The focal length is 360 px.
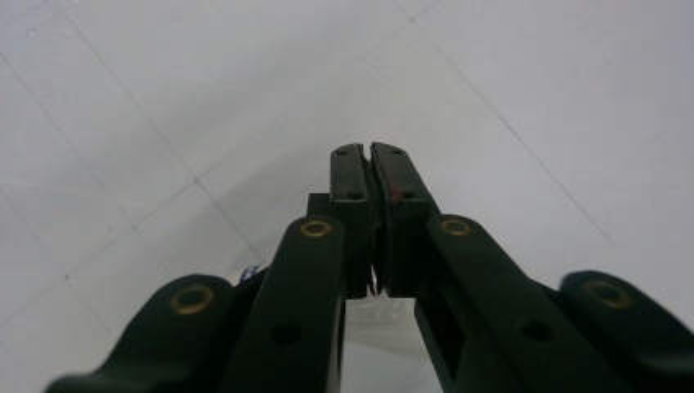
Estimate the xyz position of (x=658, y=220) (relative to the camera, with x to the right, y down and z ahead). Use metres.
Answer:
(0.139, 0.010, 0.158)

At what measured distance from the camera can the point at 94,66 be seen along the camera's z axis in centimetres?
14.8

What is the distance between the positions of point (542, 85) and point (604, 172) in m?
0.048

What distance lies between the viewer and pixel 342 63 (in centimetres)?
15.8

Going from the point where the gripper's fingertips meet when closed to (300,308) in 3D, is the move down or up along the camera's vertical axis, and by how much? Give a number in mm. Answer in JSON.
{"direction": "down", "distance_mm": 23}

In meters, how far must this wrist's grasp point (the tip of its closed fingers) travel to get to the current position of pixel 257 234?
0.057

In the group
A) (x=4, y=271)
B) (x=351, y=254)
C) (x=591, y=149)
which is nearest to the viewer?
(x=351, y=254)

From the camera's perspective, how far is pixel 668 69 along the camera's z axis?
17.1 centimetres

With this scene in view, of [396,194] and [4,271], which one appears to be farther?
[4,271]

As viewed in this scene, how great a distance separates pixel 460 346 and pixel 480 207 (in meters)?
0.093

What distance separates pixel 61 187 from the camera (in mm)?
139

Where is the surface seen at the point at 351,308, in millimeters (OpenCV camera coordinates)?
(1, 44, 141)

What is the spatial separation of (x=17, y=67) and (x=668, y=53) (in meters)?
0.294

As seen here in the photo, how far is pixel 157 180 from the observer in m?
0.143

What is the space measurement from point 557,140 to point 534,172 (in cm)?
2.0

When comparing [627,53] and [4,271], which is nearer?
[4,271]

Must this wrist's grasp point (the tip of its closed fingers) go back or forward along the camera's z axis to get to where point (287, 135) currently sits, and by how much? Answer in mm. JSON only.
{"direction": "forward", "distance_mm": 43}

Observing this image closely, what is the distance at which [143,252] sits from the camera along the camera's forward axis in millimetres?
138

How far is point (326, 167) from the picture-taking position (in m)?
0.150

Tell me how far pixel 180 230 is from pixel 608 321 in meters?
0.137

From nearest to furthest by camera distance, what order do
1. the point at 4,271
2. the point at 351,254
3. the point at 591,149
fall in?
1. the point at 351,254
2. the point at 4,271
3. the point at 591,149

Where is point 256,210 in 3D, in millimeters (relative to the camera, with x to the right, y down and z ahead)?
(-37, 5, 144)

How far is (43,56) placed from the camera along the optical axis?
0.482 feet

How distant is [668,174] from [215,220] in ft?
0.664

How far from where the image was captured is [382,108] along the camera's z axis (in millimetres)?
156

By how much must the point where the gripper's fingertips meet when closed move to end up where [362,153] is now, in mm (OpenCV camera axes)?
(1, -11, 22)

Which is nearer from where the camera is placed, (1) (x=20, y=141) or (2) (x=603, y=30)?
(1) (x=20, y=141)
